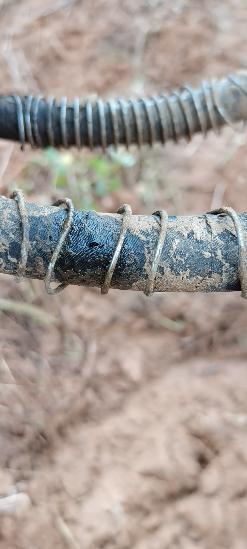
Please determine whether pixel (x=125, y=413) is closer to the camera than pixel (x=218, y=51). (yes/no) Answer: Yes
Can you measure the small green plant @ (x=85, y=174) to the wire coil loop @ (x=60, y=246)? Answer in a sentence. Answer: The actual distance between the small green plant @ (x=85, y=174) and the wire coil loop @ (x=60, y=246) is close to 26.2 centimetres.
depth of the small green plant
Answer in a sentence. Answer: From the lens, the small green plant is about 44.6 centimetres away.
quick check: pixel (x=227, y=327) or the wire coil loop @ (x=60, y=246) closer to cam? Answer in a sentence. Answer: Of the two, pixel (x=227, y=327) and the wire coil loop @ (x=60, y=246), the one nearest the camera is the wire coil loop @ (x=60, y=246).
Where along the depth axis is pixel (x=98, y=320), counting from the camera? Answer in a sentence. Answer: Relative to the camera, pixel (x=98, y=320) sits at a depth of 40.0 centimetres.
